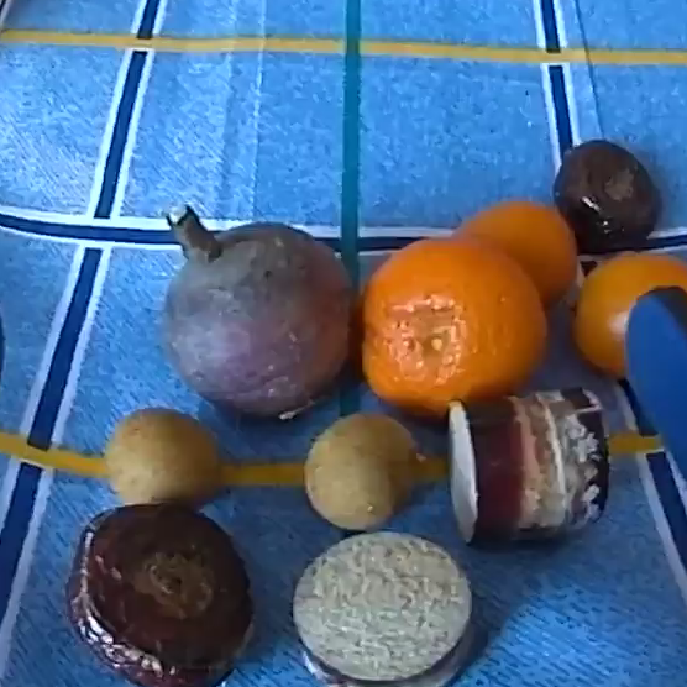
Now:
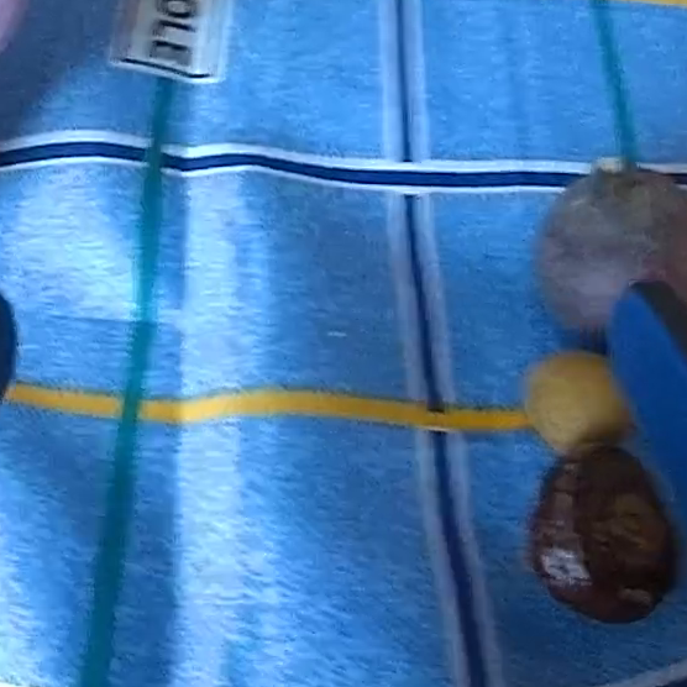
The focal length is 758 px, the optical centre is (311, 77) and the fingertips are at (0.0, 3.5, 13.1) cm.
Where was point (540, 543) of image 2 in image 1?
[73, 584]
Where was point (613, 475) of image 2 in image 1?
[163, 532]
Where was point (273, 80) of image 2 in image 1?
[2, 140]
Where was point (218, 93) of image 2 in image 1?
out of view
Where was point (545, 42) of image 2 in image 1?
[276, 101]
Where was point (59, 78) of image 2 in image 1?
out of view
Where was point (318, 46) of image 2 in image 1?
[47, 109]
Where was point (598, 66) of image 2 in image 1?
[334, 124]
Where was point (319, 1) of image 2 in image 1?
[60, 68]
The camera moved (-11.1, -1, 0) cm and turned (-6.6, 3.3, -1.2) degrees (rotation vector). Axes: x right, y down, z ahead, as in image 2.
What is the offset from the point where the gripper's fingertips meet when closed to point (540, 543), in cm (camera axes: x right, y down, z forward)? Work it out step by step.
In image 1: (73, 584)
Lens distortion: too large to triangulate
Estimated depth: about 13.0 cm
Right of the camera: about 4.7 cm
Down from the camera: about 9.6 cm
Offset = (right, down, depth) - fingertips = (4.7, 9.6, 13.0) - (0.0, 3.5, 13.1) = (4.7, 6.1, -0.1) cm
Between the fingers? no
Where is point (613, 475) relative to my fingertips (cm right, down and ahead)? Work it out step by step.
In image 1: (163, 532)
Lens distortion: too large to triangulate
Estimated depth: about 13.3 cm
Right of the camera: about 6.3 cm
Down from the camera: about 8.3 cm
Offset = (right, down, depth) - fingertips = (6.3, 8.3, 13.3) - (0.0, 3.5, 13.1) = (6.3, 4.8, 0.2) cm
Between the fingers? no
